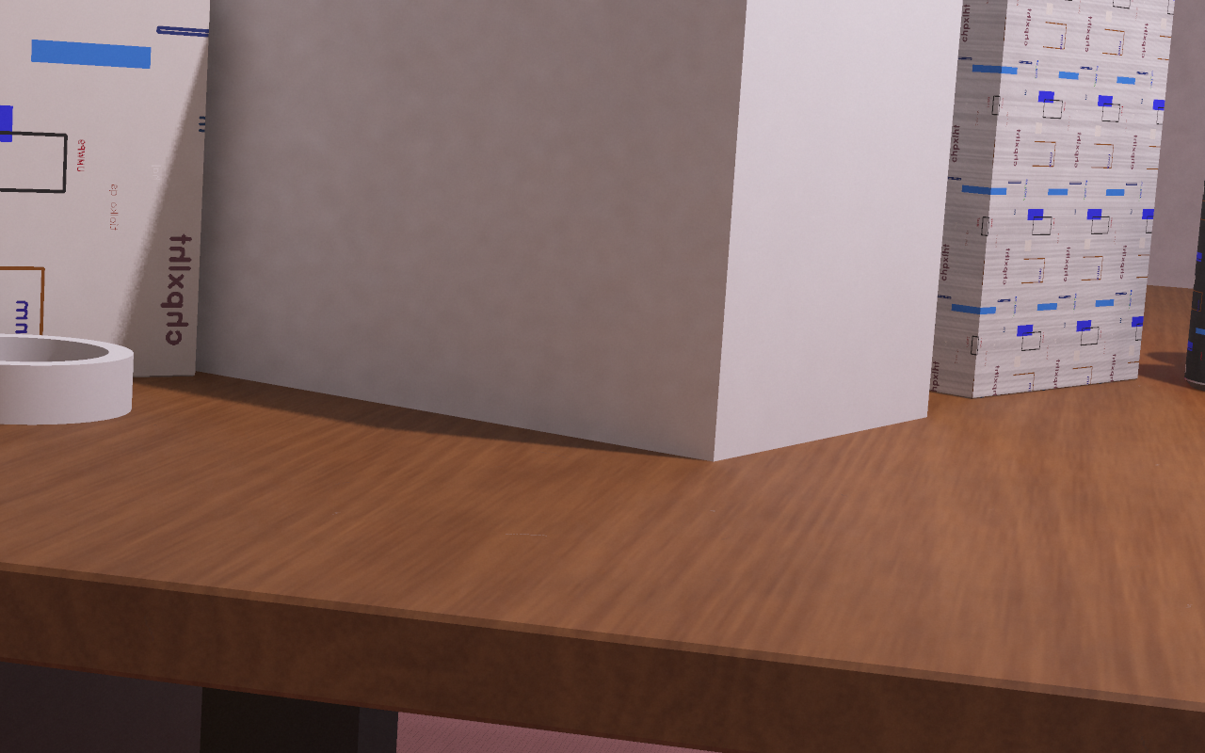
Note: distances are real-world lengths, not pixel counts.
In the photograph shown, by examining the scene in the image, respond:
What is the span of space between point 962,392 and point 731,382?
0.27 metres

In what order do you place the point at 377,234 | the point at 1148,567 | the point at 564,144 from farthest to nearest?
the point at 377,234, the point at 564,144, the point at 1148,567

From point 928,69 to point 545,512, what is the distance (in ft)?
1.16

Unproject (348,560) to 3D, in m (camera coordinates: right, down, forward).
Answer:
(-0.078, 0.057, 0.679)

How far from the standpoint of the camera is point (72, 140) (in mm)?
992

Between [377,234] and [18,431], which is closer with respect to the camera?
[18,431]

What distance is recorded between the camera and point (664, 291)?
90.7 cm

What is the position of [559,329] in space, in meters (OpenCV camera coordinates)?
(-0.018, -0.020, 0.938)

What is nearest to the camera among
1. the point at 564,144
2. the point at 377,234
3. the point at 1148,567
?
the point at 1148,567

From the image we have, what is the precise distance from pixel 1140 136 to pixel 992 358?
17.9 cm

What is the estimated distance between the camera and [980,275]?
1.13 metres

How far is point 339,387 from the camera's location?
1.01 m

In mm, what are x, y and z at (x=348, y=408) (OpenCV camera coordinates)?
(-113, 14, 977)

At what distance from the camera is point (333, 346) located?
3.313ft

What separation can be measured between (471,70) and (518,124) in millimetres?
35

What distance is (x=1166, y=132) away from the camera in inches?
158.03

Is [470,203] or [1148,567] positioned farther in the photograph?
[470,203]

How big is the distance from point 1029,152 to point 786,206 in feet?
0.89

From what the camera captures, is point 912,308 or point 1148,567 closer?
point 1148,567

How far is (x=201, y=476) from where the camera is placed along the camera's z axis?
31.40 inches

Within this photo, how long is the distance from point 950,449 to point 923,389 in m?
0.09

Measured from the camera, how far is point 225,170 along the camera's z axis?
1039mm

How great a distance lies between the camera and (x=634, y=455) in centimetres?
90.4
